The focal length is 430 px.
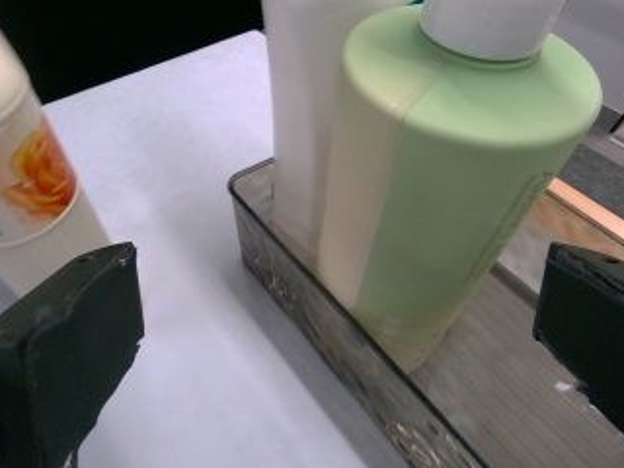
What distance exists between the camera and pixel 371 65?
0.408 feet

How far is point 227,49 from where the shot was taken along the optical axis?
0.477 metres

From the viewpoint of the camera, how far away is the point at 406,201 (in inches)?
5.22

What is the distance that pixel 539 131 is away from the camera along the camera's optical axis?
0.111 m

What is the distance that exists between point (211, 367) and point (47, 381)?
0.676 feet

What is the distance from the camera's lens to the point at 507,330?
28.0 cm

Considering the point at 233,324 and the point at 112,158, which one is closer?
the point at 233,324

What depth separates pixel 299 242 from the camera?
0.838ft

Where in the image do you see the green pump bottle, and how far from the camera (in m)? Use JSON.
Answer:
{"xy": [441, 184], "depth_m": 0.122}

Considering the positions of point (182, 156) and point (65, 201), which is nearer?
point (65, 201)

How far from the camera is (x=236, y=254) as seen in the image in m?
0.306

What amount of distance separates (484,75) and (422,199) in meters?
0.038

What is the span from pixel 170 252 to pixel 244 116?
16.6cm

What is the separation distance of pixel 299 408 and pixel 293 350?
1.39 inches

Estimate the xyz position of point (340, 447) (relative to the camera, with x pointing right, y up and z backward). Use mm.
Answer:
(15, -117, -232)

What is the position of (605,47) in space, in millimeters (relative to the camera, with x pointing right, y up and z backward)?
(908, 577, -1329)

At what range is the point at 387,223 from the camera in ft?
0.475
